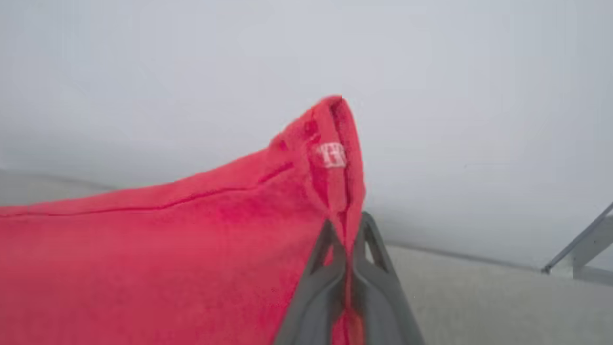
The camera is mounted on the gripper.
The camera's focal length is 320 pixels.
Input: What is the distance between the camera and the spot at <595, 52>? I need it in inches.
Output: About 8.6 in.
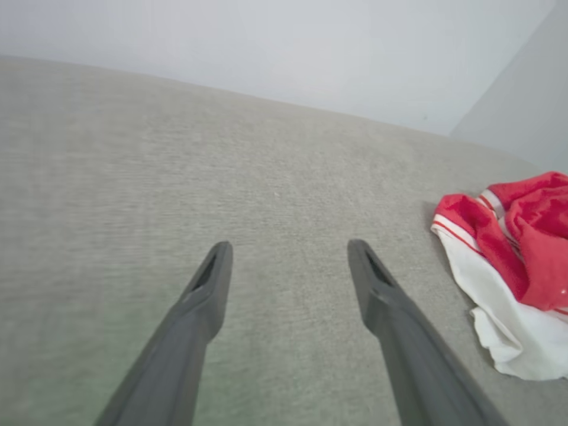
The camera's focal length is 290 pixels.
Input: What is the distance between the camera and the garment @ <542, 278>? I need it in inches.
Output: About 7.8 in.
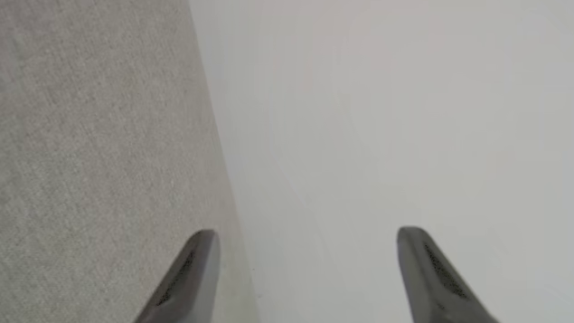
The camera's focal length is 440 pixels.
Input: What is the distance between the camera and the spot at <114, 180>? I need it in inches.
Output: About 9.1 in.
